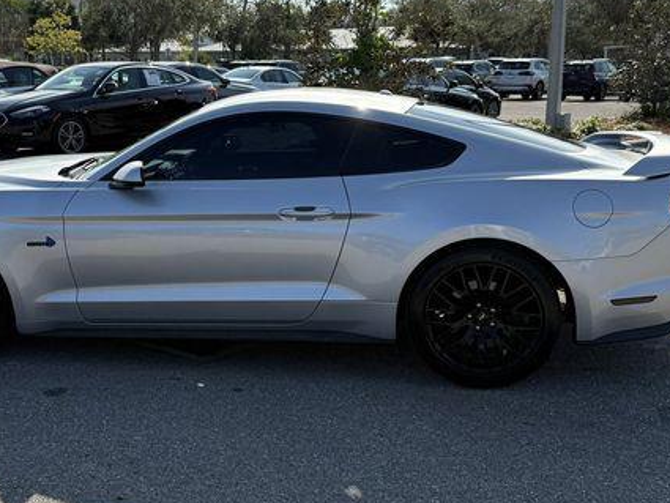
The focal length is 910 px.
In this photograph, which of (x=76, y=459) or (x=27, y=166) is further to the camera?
(x=27, y=166)

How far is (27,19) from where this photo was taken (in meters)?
71.1

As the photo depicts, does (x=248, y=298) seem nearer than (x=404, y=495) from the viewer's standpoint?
No

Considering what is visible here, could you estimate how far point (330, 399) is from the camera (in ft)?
15.3

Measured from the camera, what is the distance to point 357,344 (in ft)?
18.0

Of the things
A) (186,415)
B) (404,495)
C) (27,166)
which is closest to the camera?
(404,495)

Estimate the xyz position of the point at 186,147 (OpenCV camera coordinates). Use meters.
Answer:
(-0.81, -0.57, 4.95)

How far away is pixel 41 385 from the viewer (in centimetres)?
476

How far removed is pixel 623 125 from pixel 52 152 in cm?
1210

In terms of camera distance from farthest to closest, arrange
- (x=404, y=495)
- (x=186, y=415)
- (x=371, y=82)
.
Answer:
(x=371, y=82) → (x=186, y=415) → (x=404, y=495)

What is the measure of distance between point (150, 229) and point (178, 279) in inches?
12.2

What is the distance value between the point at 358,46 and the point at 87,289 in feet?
30.9

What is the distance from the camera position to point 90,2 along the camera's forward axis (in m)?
50.7

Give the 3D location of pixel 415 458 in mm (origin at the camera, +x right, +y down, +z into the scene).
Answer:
(349, 901, 4001)

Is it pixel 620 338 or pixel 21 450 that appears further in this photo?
pixel 620 338

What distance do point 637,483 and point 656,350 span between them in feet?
5.89

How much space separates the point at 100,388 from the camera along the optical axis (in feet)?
15.6

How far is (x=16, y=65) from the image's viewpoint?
17009 mm

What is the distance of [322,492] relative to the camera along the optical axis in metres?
3.68

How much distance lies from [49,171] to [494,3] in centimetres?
6594

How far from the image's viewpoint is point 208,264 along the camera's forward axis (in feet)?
15.8

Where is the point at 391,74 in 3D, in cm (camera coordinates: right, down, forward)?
(85, -266, 1372)

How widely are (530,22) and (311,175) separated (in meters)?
62.2
